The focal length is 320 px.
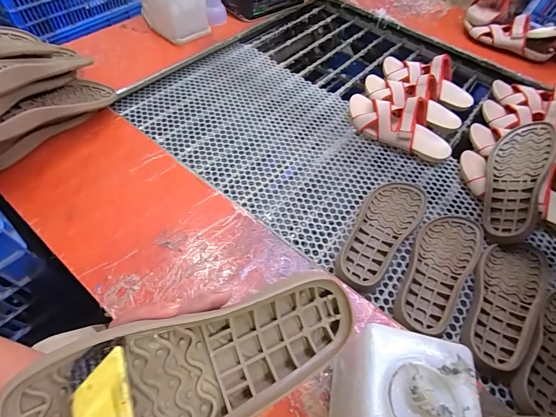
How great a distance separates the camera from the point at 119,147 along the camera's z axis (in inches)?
22.41

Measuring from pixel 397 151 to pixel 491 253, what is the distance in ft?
0.86

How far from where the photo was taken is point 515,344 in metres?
0.45

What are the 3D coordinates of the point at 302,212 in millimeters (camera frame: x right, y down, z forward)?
(45, 7, 569)

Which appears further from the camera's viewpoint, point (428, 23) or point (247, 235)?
point (428, 23)

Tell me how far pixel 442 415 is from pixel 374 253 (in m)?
0.28

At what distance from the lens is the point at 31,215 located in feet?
1.55

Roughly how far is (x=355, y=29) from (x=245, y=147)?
0.67 metres

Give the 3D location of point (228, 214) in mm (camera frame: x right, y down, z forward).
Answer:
(-79, 9, 502)

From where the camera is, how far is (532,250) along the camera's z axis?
21.60 inches

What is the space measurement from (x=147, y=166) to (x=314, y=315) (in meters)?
0.40

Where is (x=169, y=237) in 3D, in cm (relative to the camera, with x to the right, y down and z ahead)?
(-16.2, 4.3, 47.1)

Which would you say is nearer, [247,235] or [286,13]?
[247,235]

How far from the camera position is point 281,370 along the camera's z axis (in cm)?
26.7

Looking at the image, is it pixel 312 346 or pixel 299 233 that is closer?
pixel 312 346

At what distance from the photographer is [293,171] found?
0.63 meters

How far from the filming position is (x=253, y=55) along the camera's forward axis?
2.788 feet

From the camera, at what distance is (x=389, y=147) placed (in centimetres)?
67.7

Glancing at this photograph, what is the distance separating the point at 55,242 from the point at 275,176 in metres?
0.37

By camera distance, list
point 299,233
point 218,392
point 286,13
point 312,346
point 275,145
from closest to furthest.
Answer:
point 218,392, point 312,346, point 299,233, point 275,145, point 286,13

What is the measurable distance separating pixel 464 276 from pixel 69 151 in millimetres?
701

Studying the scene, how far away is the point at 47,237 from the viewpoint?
0.46 meters

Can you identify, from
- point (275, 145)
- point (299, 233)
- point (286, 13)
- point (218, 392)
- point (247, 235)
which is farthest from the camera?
point (286, 13)
